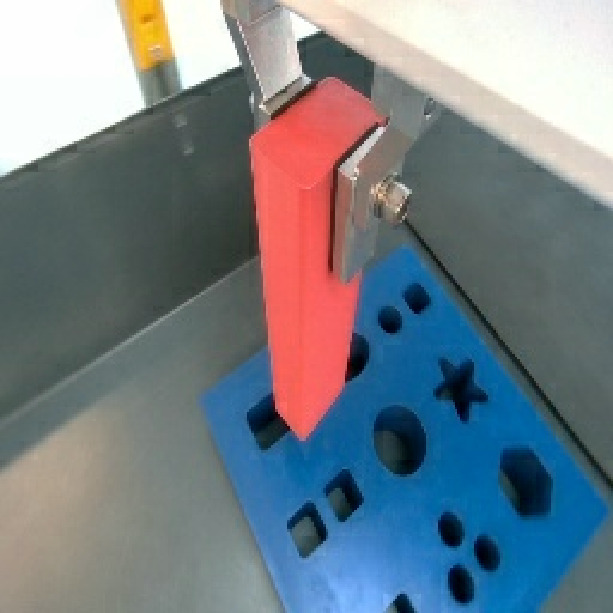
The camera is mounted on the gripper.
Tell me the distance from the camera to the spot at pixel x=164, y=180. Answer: About 33.4 cm.
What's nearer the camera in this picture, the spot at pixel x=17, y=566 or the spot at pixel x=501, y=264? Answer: The spot at pixel x=17, y=566 is the nearer one.
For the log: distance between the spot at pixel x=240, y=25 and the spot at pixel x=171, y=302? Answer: The distance is about 31.6 cm.
